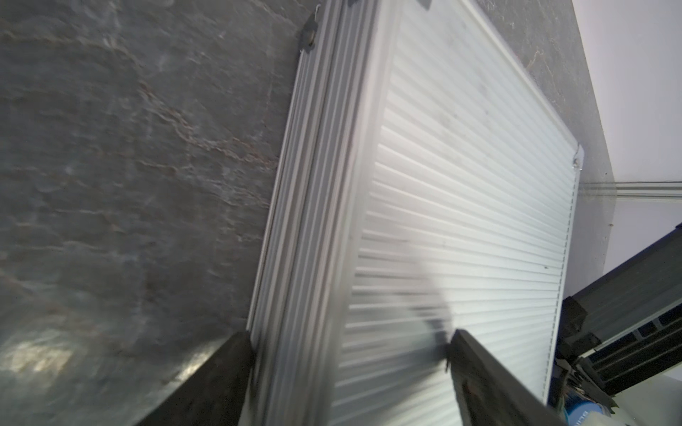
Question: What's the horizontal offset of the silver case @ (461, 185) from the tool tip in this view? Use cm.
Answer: right: 4.7 cm

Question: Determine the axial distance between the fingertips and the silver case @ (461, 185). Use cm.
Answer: approx. 2.9 cm

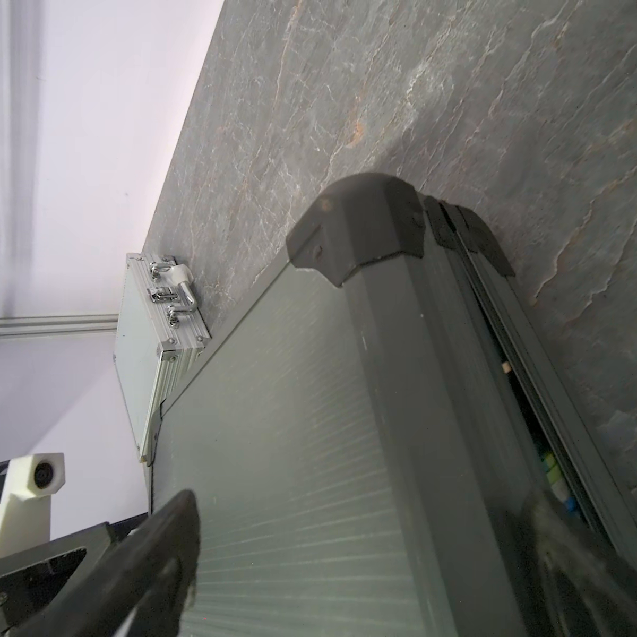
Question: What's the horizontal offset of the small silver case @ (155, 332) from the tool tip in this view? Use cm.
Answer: left: 25.0 cm

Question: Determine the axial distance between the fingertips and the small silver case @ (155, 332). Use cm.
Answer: approx. 31.2 cm

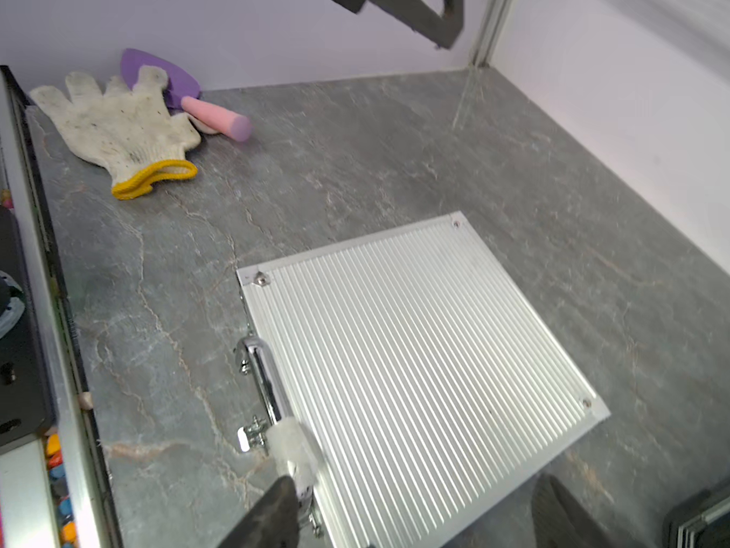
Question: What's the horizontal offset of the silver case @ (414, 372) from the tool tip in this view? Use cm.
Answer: left: 0.2 cm

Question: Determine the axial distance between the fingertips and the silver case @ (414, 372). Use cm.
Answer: approx. 18.9 cm

